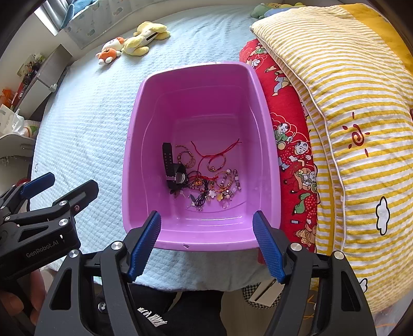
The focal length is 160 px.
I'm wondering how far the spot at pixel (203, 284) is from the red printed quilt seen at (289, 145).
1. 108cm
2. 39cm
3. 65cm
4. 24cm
2. 39cm
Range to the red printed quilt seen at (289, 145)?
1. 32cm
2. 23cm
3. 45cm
2. 23cm
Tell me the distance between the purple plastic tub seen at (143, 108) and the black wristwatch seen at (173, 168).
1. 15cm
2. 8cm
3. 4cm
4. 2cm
1. 15cm
